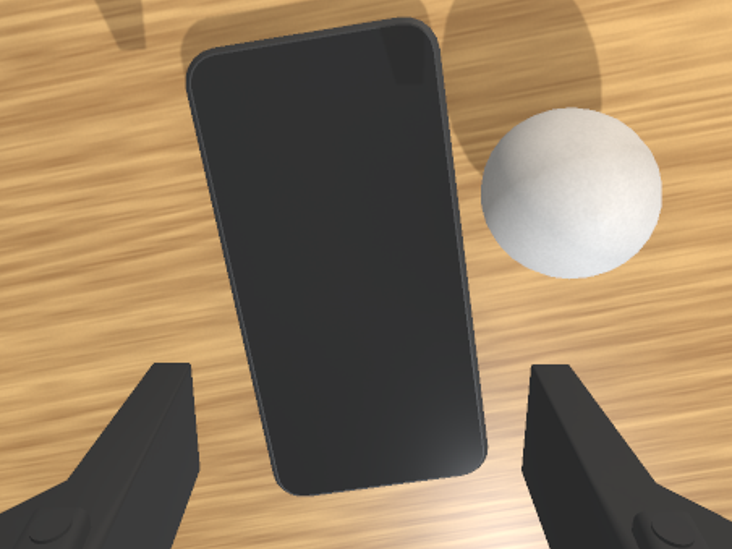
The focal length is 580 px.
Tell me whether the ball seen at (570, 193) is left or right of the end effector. right
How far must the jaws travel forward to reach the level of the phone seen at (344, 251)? 6.1 centimeters
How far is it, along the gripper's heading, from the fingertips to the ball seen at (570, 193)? 2.9 centimeters
